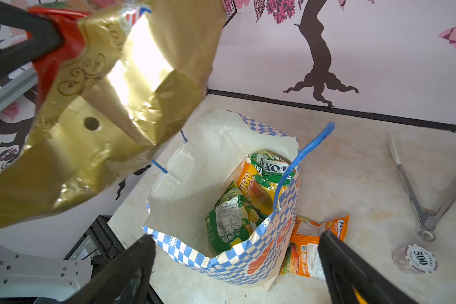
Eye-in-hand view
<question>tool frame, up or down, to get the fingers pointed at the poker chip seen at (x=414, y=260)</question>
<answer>down</answer>
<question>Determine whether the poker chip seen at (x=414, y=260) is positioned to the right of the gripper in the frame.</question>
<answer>yes</answer>
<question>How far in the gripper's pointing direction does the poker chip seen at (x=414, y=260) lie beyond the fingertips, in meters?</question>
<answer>0.120 meters</answer>
